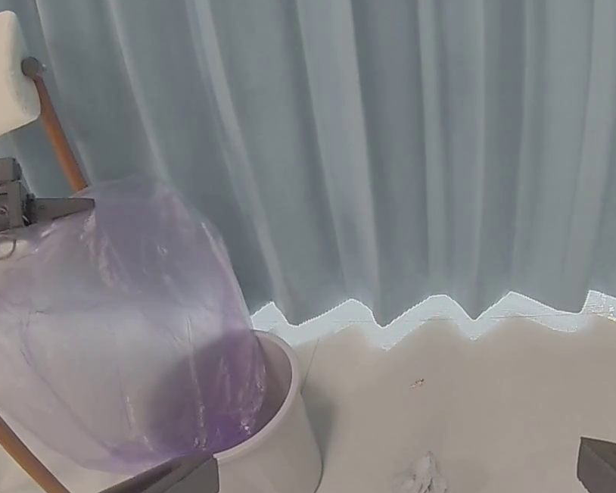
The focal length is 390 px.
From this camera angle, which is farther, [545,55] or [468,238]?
[468,238]

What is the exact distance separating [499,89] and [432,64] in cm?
11.8

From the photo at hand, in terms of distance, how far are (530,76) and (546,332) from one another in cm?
52.3

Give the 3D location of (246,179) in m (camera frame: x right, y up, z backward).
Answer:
(-0.118, 0.126, -0.749)

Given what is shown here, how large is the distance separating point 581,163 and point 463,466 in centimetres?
56.1

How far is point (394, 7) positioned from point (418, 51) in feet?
0.258

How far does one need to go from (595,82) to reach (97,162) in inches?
38.55

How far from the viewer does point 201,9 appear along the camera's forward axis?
605 millimetres

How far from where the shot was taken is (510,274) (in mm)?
731

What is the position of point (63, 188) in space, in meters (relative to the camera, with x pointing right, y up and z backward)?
(-0.552, 0.129, -0.837)

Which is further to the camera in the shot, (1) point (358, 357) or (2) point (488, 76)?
(1) point (358, 357)

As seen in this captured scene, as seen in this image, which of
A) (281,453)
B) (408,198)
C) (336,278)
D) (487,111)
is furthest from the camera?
(336,278)

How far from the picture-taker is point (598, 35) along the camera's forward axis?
45.8 centimetres

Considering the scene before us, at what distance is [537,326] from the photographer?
736mm

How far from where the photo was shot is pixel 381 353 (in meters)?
0.775

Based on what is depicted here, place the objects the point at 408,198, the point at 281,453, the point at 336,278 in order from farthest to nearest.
the point at 336,278 > the point at 408,198 > the point at 281,453

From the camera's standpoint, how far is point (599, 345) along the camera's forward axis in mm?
648

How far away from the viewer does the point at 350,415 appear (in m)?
0.666

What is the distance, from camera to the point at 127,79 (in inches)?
28.09

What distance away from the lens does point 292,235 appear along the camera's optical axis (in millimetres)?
824

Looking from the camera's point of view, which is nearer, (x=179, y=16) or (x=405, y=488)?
(x=405, y=488)

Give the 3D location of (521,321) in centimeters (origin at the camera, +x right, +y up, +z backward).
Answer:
(45.9, -16.4, -75.9)

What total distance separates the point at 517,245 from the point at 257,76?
1.899 feet
